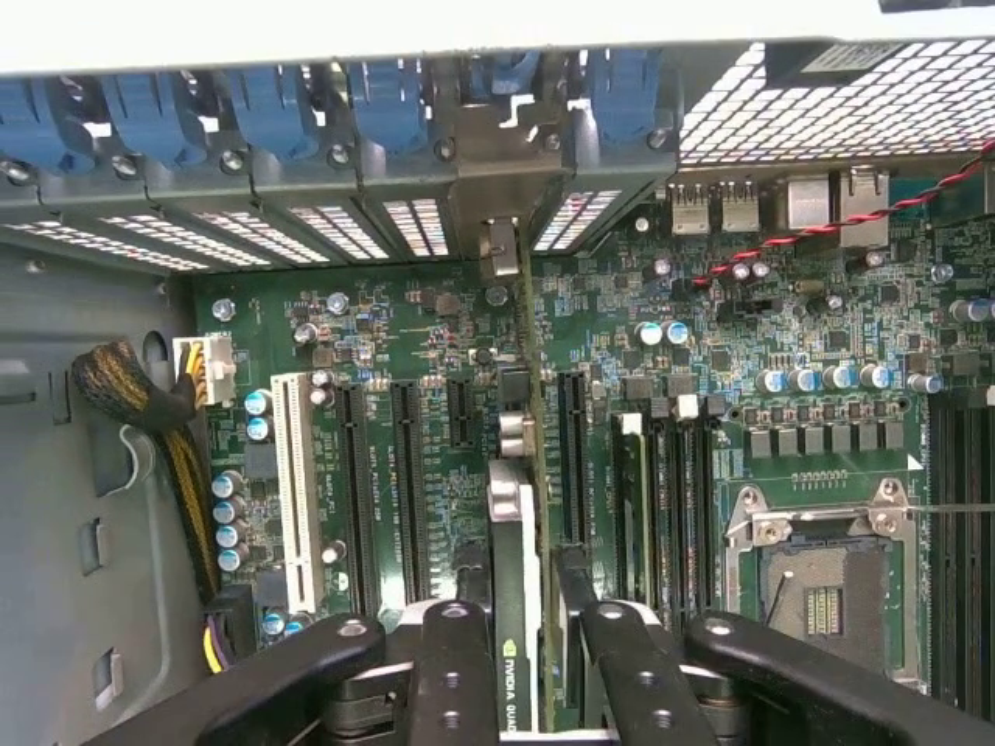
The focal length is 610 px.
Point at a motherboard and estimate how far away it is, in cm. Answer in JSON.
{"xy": [743, 435], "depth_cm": 23.2}
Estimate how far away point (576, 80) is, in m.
0.114
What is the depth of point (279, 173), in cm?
11.6
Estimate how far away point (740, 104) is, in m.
0.143
